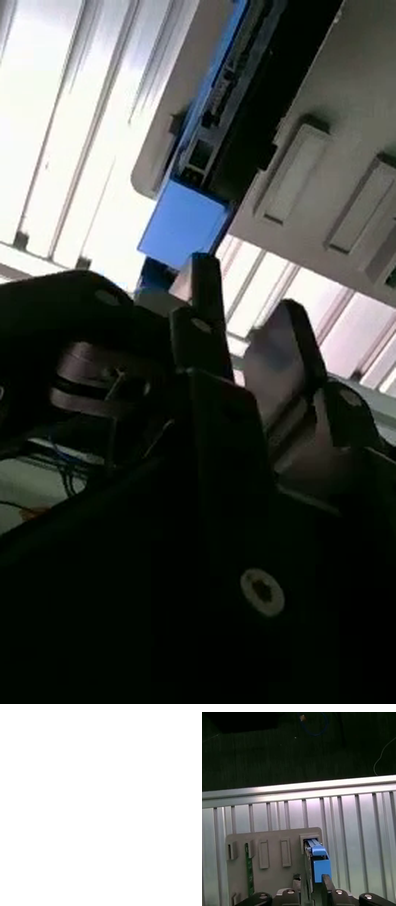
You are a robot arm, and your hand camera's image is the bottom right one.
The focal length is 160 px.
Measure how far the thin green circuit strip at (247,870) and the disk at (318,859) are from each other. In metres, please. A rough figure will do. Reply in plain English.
Measured point to point, the thin green circuit strip at (247,870) and the disk at (318,859) are 0.18 metres apart.

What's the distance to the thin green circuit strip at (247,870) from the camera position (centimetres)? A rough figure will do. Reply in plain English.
The camera is separated from the thin green circuit strip at (247,870) by 32 centimetres.

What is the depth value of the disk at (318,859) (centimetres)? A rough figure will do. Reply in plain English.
From where the picture was taken, the disk at (318,859) is about 20 centimetres away.

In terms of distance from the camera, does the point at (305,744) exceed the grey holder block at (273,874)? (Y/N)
Y

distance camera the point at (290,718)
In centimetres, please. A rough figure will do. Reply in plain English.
Looking through the camera, the point at (290,718) is about 116 centimetres away.

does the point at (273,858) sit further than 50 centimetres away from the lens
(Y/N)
N

